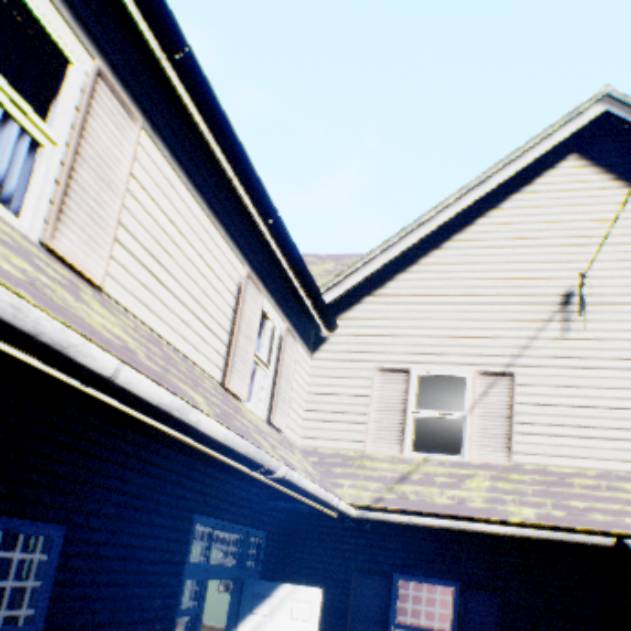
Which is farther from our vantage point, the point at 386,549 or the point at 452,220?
the point at 452,220

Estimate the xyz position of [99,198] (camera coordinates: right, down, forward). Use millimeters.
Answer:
(-1739, -907, 4839)

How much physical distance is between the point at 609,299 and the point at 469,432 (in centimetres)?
325

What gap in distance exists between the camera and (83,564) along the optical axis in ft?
15.1

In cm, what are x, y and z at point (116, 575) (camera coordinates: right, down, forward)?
(-184, 239, 504)

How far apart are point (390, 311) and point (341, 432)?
2.44 m

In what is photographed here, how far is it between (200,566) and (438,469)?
14.2 feet

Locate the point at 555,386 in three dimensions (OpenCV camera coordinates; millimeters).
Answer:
(3925, 1218, 9666)

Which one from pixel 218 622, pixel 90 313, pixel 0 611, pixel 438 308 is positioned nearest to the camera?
pixel 90 313

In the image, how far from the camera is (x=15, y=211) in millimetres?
4696

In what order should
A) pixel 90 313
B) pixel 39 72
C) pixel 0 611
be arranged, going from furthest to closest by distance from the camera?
1. pixel 39 72
2. pixel 0 611
3. pixel 90 313

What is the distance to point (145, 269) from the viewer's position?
5670 mm

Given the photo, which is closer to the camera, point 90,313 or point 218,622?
point 90,313

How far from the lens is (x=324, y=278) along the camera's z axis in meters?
14.5

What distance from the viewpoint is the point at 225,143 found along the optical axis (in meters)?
6.63

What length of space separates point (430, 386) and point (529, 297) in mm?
3596

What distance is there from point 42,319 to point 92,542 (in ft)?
10.4

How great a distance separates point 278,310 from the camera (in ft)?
30.4

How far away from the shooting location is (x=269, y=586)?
773cm

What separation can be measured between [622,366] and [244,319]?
20.4 feet

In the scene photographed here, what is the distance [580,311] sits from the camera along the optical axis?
32.5ft

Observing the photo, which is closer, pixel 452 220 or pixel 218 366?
pixel 218 366

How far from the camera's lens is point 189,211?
653cm
